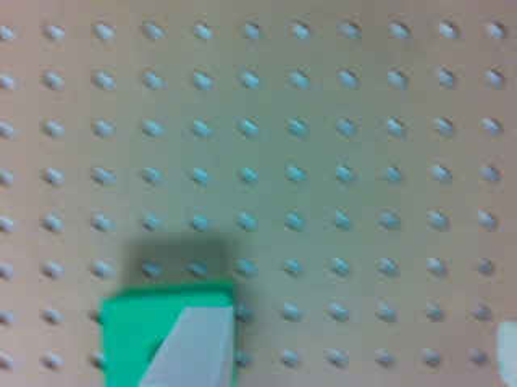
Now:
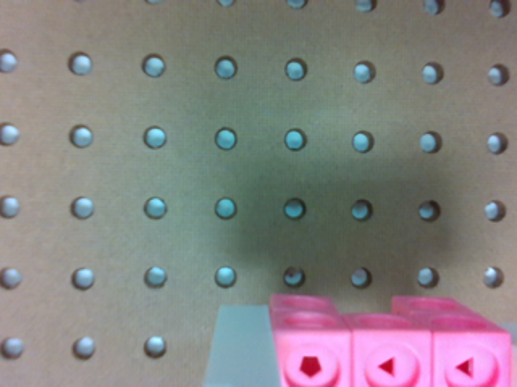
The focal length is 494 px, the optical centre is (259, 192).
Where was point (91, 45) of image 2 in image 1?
out of view
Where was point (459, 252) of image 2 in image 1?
out of view
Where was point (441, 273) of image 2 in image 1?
out of view
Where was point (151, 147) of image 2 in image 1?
out of view
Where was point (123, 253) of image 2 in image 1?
out of view
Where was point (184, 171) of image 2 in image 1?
out of view
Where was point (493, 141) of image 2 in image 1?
out of view
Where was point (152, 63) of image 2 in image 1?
out of view
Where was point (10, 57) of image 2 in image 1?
out of view
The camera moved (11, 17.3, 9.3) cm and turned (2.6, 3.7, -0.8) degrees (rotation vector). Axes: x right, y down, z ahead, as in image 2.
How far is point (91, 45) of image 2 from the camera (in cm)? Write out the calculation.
Match in image 1: out of view, so can't triangulate
Depth ≈ 17.4 cm
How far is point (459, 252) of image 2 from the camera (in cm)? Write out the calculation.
Match in image 1: out of view, so can't triangulate
Depth ≈ 18.8 cm
